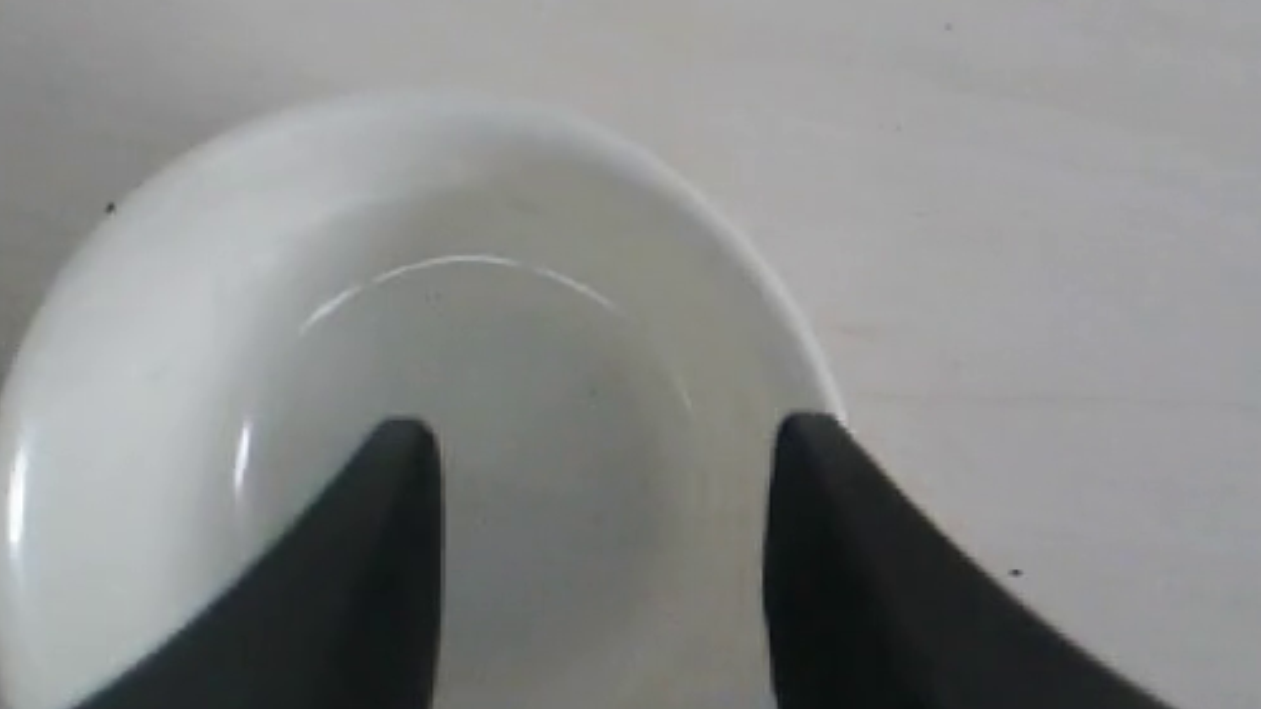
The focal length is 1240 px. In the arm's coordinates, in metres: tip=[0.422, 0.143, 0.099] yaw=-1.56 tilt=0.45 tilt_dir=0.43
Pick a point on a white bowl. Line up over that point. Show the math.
White bowl: pixel (462, 213)
Where the gripper would land: (705, 388)
Gap right in the image ≈ -0.038 m
Gap up in the image ≈ 0.029 m
Image right, in the arm's axes = (cos(yaw), sin(yaw)) = (cos(-1.56), sin(-1.56)) = (0.011, -1.000)
Image up, in the arm's axes = (-sin(yaw), cos(yaw)) = (1.000, 0.011)
Move = gap right · image right + gap up · image up = -0.038 · (0.011, -1.000) + 0.029 · (1.000, 0.011) = (0.029, 0.038) m
New position = tip + move = (0.422, 0.143) + (0.029, 0.038) = (0.451, 0.181) m
Length of the move = √(0.029² + 0.038²) = 0.048 m
Lined up already (within 0.02 m)? 0.048 ≥ 0.02, so no
